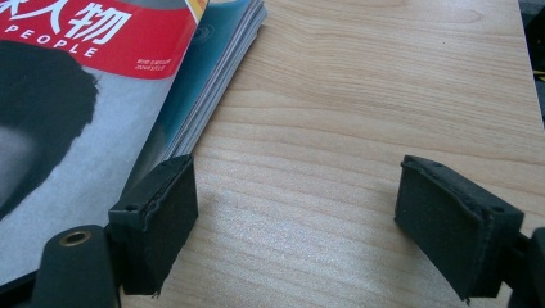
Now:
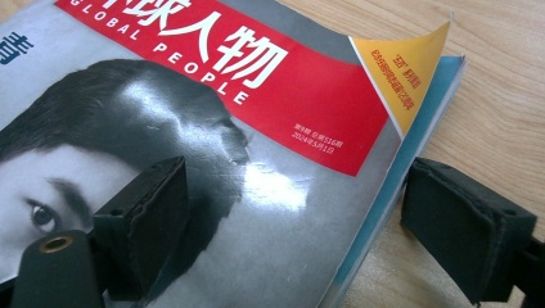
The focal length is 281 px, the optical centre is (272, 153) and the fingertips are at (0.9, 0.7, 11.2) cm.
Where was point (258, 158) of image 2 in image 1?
[106, 90]
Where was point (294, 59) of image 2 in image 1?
[137, 18]
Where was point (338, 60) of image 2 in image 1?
[171, 10]
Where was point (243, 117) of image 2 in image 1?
[93, 65]
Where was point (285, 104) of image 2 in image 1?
[129, 48]
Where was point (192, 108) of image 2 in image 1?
[44, 68]
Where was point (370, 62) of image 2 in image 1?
[193, 1]
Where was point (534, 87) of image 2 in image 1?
[325, 13]
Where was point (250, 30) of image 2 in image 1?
[97, 4]
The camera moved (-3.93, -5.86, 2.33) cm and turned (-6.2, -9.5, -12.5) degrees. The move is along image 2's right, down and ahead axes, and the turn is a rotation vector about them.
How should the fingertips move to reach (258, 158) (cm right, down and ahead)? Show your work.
In image 1: (106, 90)
Lens distortion: small
Corrected for the turn = (106, 90) rotated by (6.2, 9.5, 12.5) degrees = (178, 35)
Disparity in y = 35 − 158 = -123 px
Pixels from centre = 35 − 153 = -118 px
Depth = (focal length × move down − pixels from centre × move ahead) ÷ disparity = (281 × (-5.86) − (-118) × 2.33) ÷ (-123) = (-1646.66 − (-274.94)) ÷ (-123) = -1371.72 ÷ (-123) = 11.2 cm
Right of the camera = (x − centre x) × depth ÷ focal length = (258 − 272) × 11.2 ÷ 281 = -0.6 cm
Down from the camera = (y − centre y) × depth ÷ focal length = (158 − 153) × 11.2 ÷ 281 = 0.2 cm
Offset = (right, down, depth) − fingertips = (-0.6, 0.2, 11.2) − (0.9, 0.7, 11.2) = (-1.5, -0.5, 0.0) cm
Between the fingers? yes
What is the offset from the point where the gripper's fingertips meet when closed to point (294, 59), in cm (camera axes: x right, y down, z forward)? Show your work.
In image 1: (137, 18)
Lens distortion: small
Corrected for the turn = (137, 18) rotated by (6.2, 9.5, 12.5) degrees = (219, -34)
Disparity in y = -34 − 59 = -93 px
Pixels from centre = -34 − 153 = -187 px
Depth = (focal length × move down − pixels from centre × move ahead) ÷ disparity = (281 × (-5.86) − (-187) × 2.33) ÷ (-93) = (-1646.66 − (-435.71)) ÷ (-93) = -1210.95 ÷ (-93) = 13.0 cm
Right of the camera = (x − centre x) × depth ÷ focal length = (294 − 272) × 13.0 ÷ 281 = 1.0 cm
Down from the camera = (y − centre y) × depth ÷ focal length = (59 − 153) × 13.0 ÷ 281 = -4.3 cm
Offset = (right, down, depth) − fingertips = (1.0, -4.3, 13.0) − (0.9, 0.7, 11.2) = (0.1, -5.0, 1.8) cm
Between the fingers? no
